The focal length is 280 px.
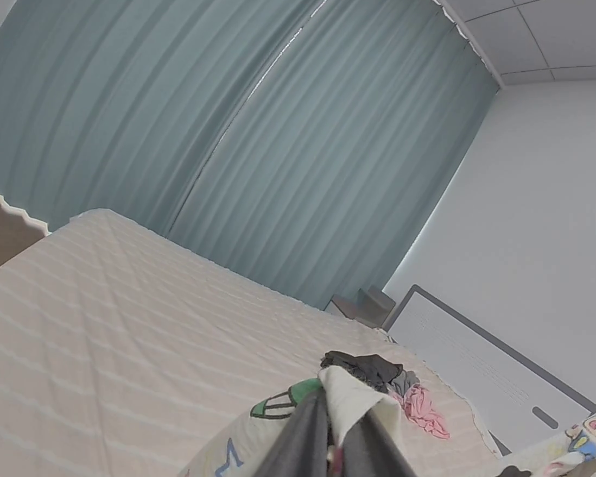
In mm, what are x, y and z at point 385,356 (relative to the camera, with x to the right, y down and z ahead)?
(450, 626, 1361)

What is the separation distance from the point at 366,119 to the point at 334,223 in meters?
0.764

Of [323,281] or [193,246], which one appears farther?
[323,281]

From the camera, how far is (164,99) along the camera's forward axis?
1.444 m

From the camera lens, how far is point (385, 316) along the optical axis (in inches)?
80.52

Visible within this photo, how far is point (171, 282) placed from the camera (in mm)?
1008

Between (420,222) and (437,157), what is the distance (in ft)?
1.859

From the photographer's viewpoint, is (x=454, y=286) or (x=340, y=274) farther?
(x=340, y=274)

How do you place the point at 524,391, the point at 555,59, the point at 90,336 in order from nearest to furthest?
the point at 90,336, the point at 524,391, the point at 555,59

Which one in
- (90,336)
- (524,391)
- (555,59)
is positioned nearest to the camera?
(90,336)

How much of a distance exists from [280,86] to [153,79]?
29.27 inches

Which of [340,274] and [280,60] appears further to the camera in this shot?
[340,274]

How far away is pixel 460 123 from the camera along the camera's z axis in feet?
6.751

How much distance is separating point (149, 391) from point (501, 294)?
1.738 m

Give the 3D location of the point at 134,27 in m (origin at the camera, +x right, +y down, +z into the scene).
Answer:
(-0.962, -1.192, 1.272)

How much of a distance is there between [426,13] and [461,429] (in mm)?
2744

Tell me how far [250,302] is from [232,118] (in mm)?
1054

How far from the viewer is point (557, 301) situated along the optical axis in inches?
41.89

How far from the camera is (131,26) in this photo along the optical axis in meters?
1.264

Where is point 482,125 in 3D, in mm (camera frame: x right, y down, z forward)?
(1647, -1052, 2112)

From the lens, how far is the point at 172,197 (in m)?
1.608

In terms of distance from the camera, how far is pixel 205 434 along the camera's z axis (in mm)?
480

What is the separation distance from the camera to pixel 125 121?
1.419 metres
